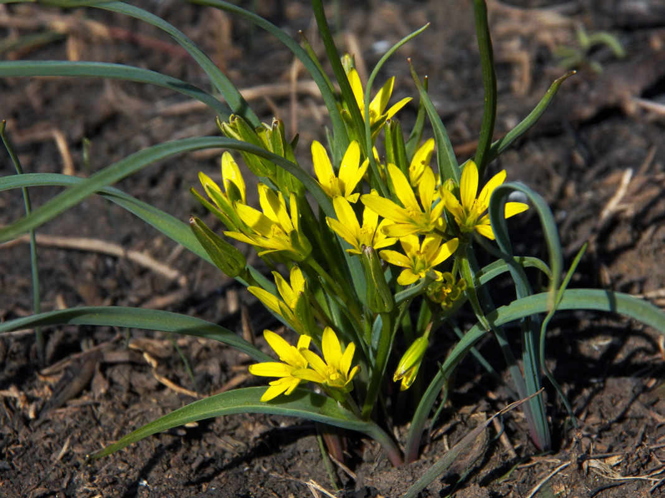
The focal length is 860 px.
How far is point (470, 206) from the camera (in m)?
0.20
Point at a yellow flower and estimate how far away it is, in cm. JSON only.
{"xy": [475, 205], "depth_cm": 20.5}
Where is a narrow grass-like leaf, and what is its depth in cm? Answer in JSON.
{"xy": [251, 403], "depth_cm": 22.0}
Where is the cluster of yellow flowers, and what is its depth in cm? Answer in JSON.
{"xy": [364, 233], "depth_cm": 20.7}
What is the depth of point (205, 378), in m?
0.29
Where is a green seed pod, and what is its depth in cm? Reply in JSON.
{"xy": [376, 282], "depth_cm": 19.8}
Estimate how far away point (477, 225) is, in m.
0.20
